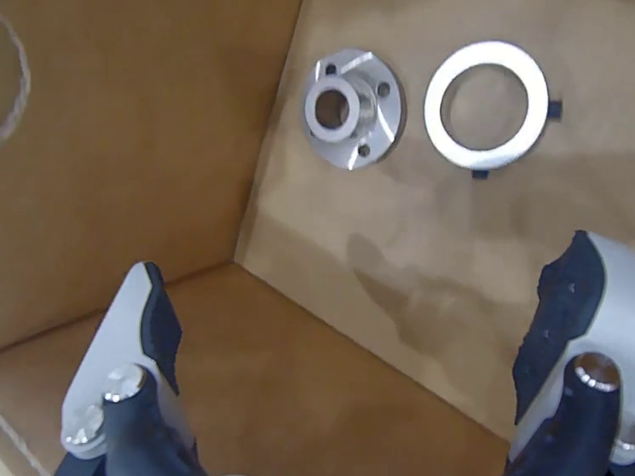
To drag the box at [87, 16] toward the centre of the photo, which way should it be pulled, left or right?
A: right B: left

A

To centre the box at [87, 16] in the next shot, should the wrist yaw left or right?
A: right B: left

B

